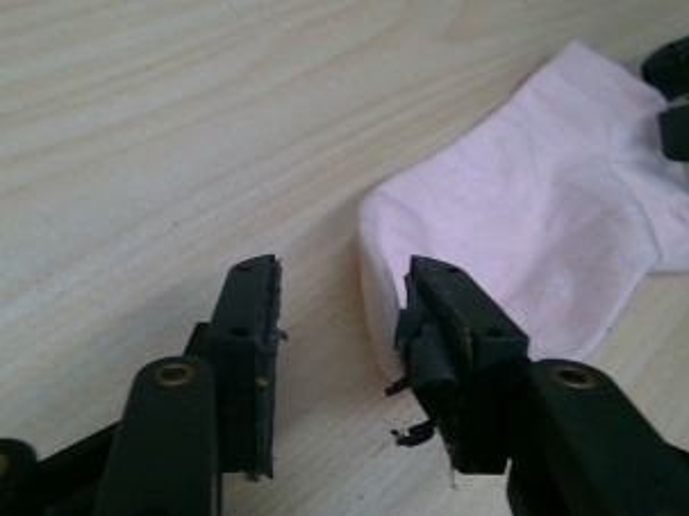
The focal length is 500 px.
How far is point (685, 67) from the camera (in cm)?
19.8
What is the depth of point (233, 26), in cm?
16.4
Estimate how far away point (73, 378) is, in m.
0.110
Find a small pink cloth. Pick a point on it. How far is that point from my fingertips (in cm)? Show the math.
Where the fingertips would meet: at (342, 305), depth ≈ 11.4 cm
Small pink cloth: at (553, 205), depth ≈ 16.9 cm
Ahead = object depth - fingertip depth = 16.9 - 11.4 = 5.5 cm
Right of the fingertips ≈ 7.8 cm
Down from the fingertips ≈ -3.1 cm
Straight-line distance = sqrt(ahead^2 + right^2 + down^2) = sqrt(5.5^2 + 7.8^2 + (-3.1)^2) = 10.0 cm
